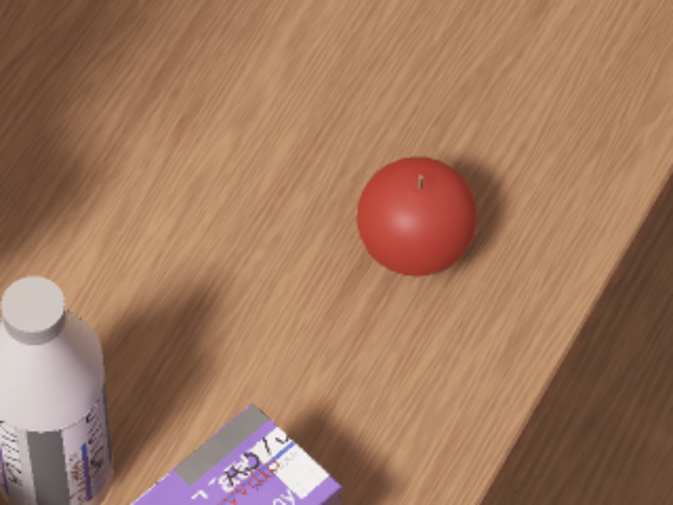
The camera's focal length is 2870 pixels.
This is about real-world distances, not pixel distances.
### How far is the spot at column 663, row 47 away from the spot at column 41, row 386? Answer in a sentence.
They're about 1.5 ft apart.

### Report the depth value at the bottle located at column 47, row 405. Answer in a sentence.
I'd say 4.5 ft.

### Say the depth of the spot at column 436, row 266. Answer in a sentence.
That's 5.0 ft.

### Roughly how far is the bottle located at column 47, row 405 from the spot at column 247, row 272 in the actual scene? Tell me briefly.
Approximately 0.7 ft.

